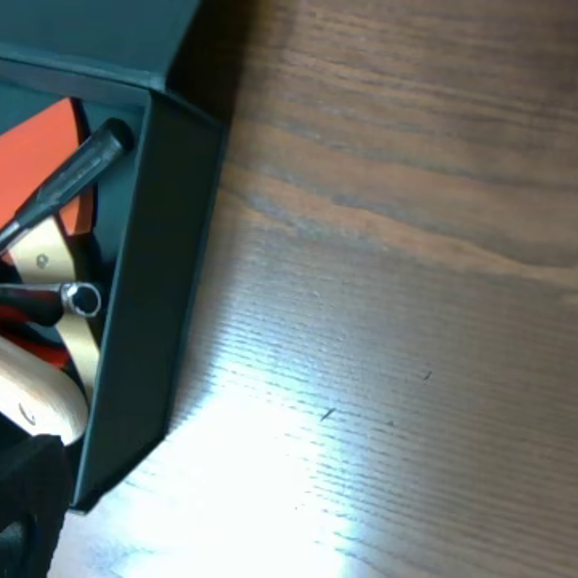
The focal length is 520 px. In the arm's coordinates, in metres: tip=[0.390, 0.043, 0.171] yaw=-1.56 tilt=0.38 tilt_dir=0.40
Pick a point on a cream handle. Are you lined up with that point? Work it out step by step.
Cream handle: at (29, 390)
Going straight down, the gripper lands at: (364, 326)
Error right in the picture ≈ -0.135 m
Error up in the picture ≈ -0.020 m
Picture right, in the arm's axes = (cos(yaw), sin(yaw)) = (cos(-1.56), sin(-1.56)) = (0.011, -1.000)
Picture up, in the arm's axes = (-sin(yaw), cos(yaw)) = (1.000, 0.011)
Move = error right × picture right + error up × picture up = -0.135 × (0.011, -1.000) + (-0.020) × (1.000, 0.011) = (-0.021, 0.135) m
Goal = tip + move = (0.390, 0.043) + (-0.021, 0.135) = (0.369, 0.178) m
Length of the move = √((-0.021)² + 0.135²) = 0.137 m
Lined up (within 0.02 m)? 0.137 ≥ 0.02, so no
